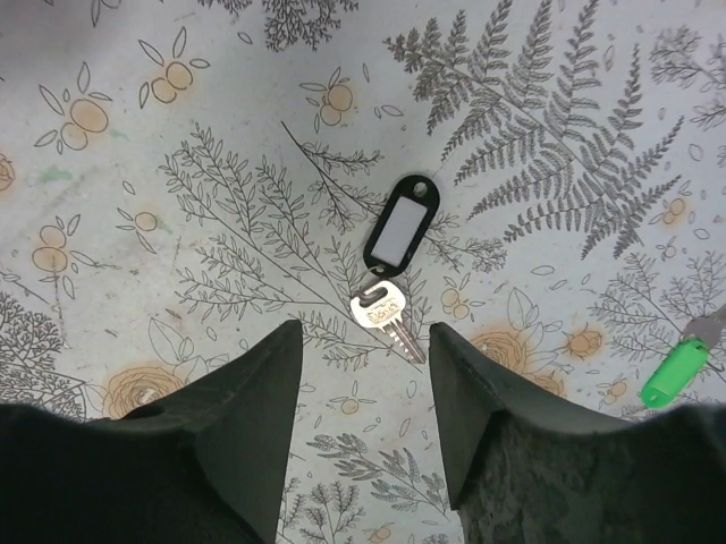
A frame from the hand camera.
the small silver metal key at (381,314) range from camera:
213 millimeters.
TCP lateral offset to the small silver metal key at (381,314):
Right 8 millimeters.
